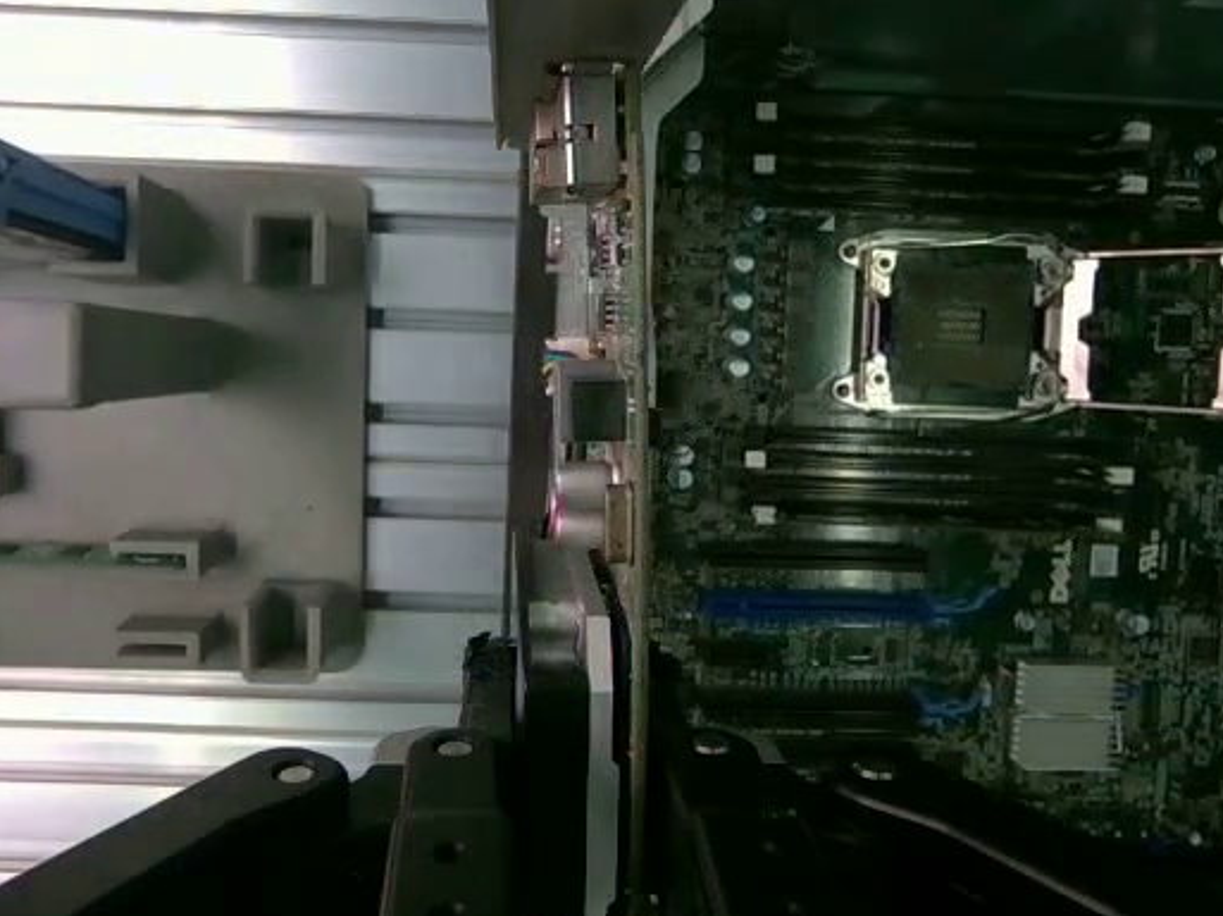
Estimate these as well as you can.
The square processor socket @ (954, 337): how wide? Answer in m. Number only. 0.08
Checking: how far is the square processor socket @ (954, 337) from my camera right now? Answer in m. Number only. 0.37
